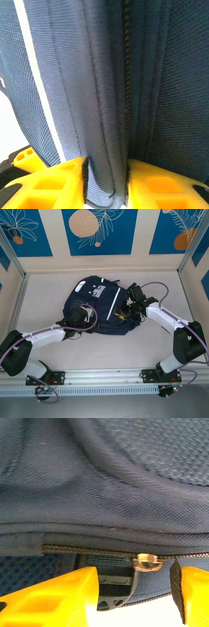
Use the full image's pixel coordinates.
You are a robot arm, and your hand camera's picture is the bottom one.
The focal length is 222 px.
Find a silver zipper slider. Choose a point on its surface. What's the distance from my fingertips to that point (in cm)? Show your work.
Where the fingertips would meet: pixel (138, 576), depth ~ 9.3 cm
Silver zipper slider: pixel (147, 561), depth ~ 10.4 cm
Forward = object depth - fingertip depth = 10.4 - 9.3 = 1.1 cm
Right of the fingertips ~ 0.4 cm
Down from the fingertips ~ -0.3 cm
Distance = sqrt(forward**2 + right**2 + down**2) = sqrt(1.1**2 + 0.4**2 + (-0.3)**2) = 1.2 cm
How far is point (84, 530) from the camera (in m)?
0.093
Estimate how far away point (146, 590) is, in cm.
12.4
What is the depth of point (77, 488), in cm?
8.8
